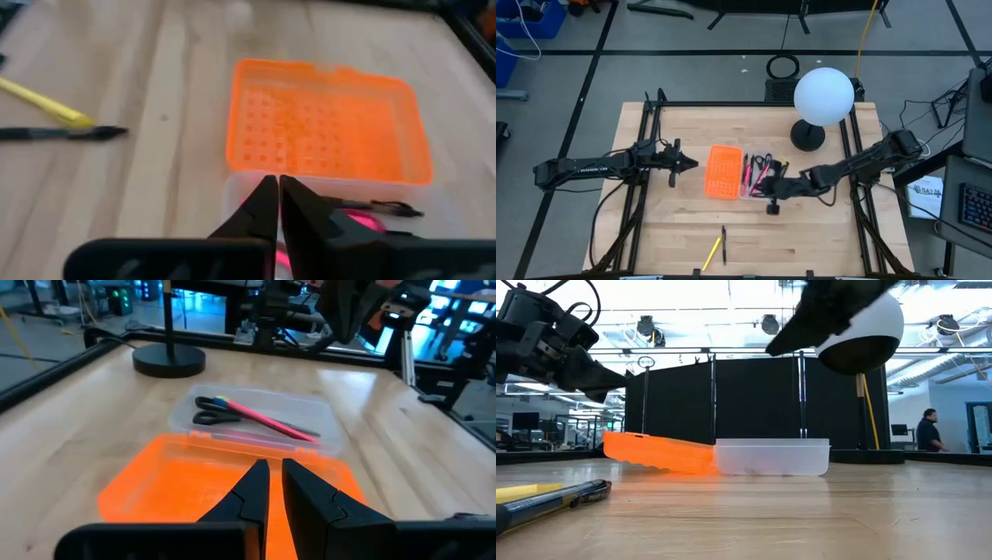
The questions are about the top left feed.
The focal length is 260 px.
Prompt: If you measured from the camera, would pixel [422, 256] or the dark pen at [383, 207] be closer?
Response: Pixel [422, 256], I think.

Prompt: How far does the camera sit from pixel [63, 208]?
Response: Estimated at 22.5 centimeters.

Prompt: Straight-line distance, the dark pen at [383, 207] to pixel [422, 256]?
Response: Estimated: 25.8 centimeters.

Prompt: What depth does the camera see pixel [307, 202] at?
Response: Around 7.6 centimeters.

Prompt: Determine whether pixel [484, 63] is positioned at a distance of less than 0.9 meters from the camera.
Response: yes

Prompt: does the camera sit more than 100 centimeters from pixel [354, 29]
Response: no

